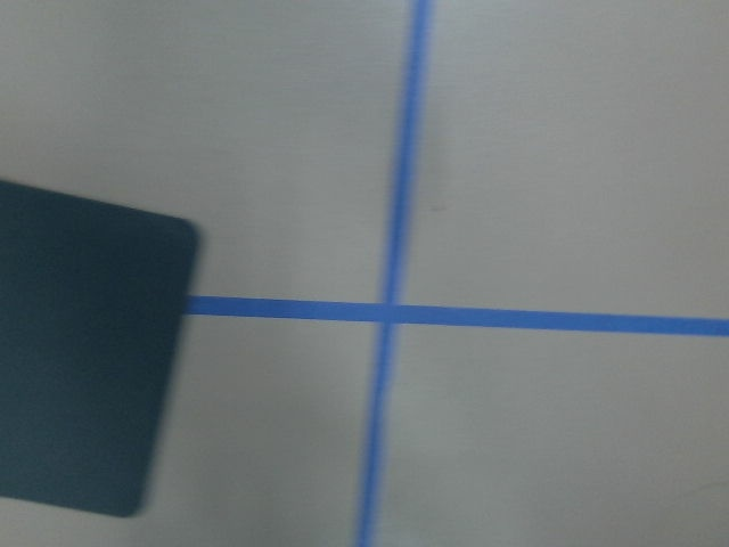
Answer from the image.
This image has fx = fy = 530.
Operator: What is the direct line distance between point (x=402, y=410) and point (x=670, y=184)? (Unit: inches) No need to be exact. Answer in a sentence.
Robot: The distance separating point (x=402, y=410) and point (x=670, y=184) is roughly 8 inches.
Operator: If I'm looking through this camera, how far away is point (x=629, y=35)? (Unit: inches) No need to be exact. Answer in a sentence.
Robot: From the viewpoint of this photo, point (x=629, y=35) is 11 inches away.
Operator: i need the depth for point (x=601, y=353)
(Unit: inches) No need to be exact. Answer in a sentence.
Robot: Point (x=601, y=353) has a depth from the camera of 12 inches.
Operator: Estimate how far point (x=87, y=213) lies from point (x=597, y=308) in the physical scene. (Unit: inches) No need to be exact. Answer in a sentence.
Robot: The direct distance between point (x=597, y=308) and point (x=87, y=213) works out to 11 inches.
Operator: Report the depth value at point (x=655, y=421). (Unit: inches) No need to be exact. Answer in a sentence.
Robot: The picture puts point (x=655, y=421) at a depth of 13 inches.
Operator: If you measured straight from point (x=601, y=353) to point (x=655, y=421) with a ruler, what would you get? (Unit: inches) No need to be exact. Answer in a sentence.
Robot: Point (x=655, y=421) lies at a distance from point (x=601, y=353) of about 3 inches.
